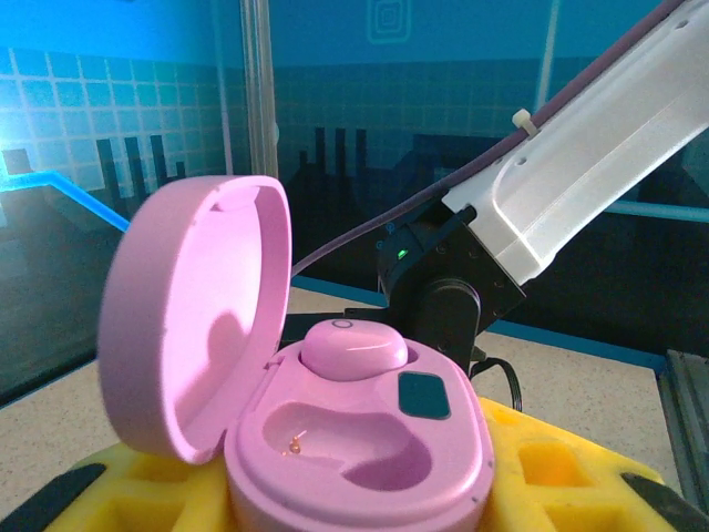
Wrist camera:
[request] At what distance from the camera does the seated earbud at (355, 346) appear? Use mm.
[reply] 89mm or so.
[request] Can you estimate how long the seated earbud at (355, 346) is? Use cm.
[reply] It's 2.3cm long.
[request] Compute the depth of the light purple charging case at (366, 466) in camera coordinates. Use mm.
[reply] Looks like 68mm.
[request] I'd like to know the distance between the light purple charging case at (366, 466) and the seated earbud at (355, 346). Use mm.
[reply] My estimate is 26mm.
